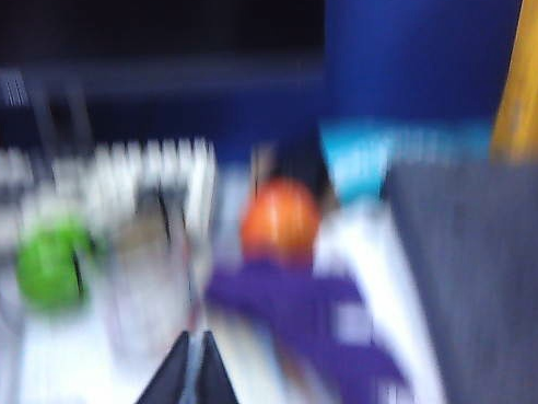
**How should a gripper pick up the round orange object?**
Grip it gently around its sides.

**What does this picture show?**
A very blurry view of a cluttered surface with a round orange object, a bright green object, a purple item that looks like cloth and a white rack-like shape, with a dark gripper tip at the bottom edge.

**Estimate the distance from the fingertips to the point near [305, 311].**
About 27.2 centimeters

